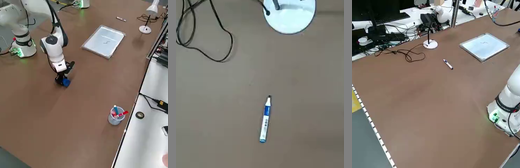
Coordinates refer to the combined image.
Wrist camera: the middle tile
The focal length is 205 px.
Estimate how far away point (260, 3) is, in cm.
55.4
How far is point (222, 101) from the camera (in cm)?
58.9
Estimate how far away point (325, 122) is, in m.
0.585
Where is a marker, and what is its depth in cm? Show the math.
Pixel: (265, 119)
Endpoints: (262, 142), (269, 96)
Span in the image = √((269 - 262)² + (142 - 96)²) = 47 px
True span ≈ 13.2 cm
Depth = focal length · true span / span in the image = 205 · 13.2 / 47 = 57.6 cm
